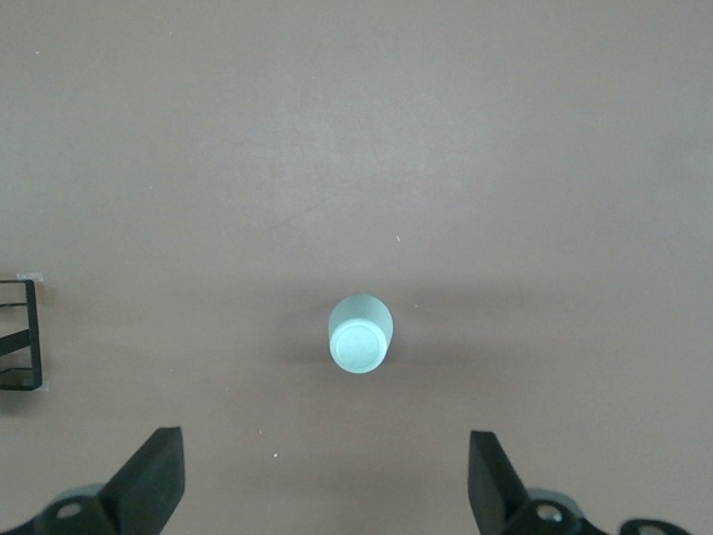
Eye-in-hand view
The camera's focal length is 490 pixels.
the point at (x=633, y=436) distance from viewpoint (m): 0.566
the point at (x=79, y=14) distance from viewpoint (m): 0.534
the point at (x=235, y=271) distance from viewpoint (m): 0.561
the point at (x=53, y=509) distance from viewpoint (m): 0.111
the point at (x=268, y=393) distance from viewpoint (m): 0.577
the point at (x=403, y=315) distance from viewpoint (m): 0.560
